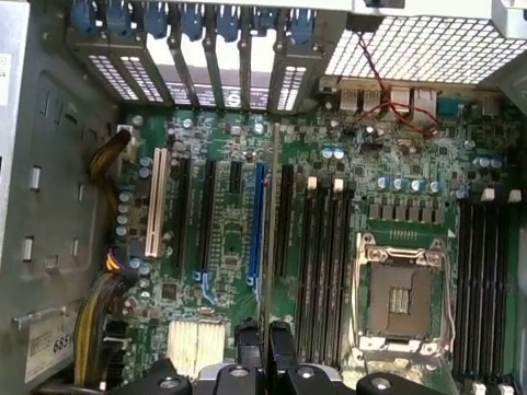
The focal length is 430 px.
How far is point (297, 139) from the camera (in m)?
0.351
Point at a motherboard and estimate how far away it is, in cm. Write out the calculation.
Location: (350, 225)
Edges: (113, 242), (515, 254)
Span in the image = sqrt((515 - 113)**2 + (254 - 242)**2) = 402 px
Real span ~ 32.0 cm
Distance = focal length * real span / span in the image = 430 * 32.0 / 402 = 34.2 cm
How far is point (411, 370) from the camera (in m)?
0.332
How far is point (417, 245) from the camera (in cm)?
34.0
